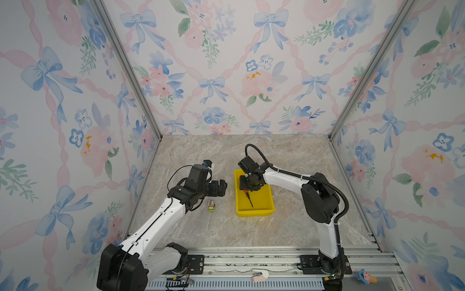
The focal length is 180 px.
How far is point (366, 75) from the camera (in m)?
0.902
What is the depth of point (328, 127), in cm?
120.9
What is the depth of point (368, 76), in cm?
89.9
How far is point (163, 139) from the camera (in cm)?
122.1
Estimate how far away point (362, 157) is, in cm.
97.1
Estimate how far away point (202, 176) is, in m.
0.634
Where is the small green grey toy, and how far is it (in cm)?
(211, 204), 88.9 cm
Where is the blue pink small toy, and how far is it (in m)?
(361, 275), 0.704 m
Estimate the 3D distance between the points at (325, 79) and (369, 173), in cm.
53.4
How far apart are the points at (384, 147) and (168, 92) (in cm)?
111.9
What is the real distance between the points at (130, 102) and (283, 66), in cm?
80.7
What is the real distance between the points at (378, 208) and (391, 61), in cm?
66.4
